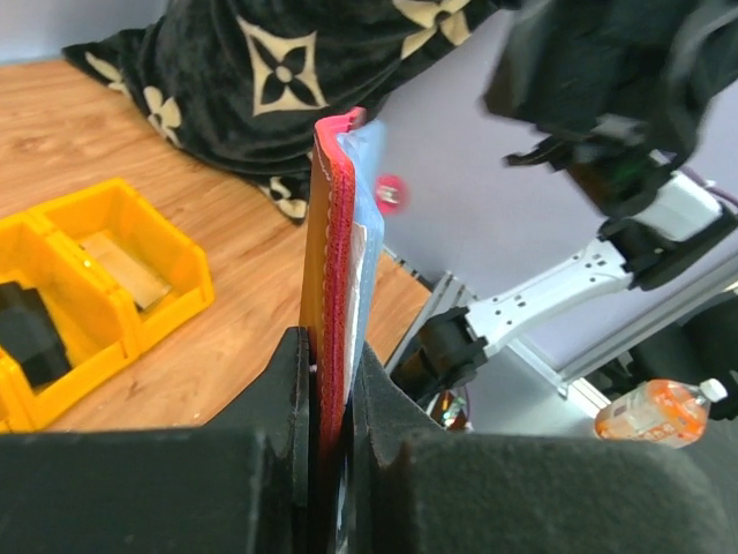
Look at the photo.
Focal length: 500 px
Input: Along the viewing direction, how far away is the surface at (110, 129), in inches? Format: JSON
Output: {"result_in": 28.5}
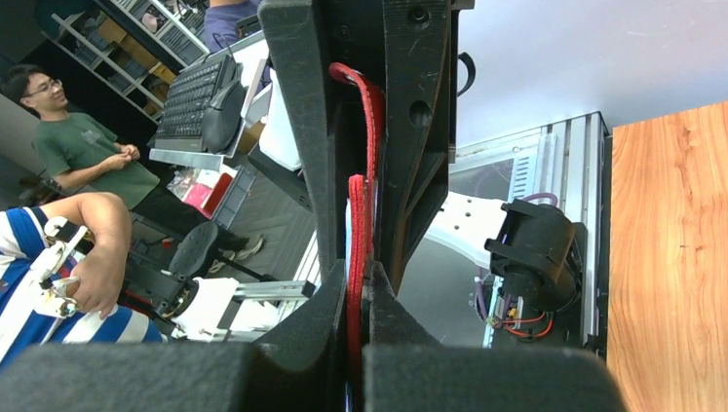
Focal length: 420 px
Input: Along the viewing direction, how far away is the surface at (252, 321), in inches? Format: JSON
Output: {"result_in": 34.9}
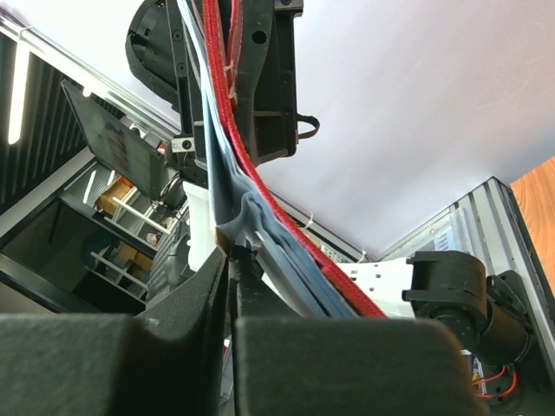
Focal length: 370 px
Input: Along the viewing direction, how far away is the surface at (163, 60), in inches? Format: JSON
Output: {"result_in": 11.2}
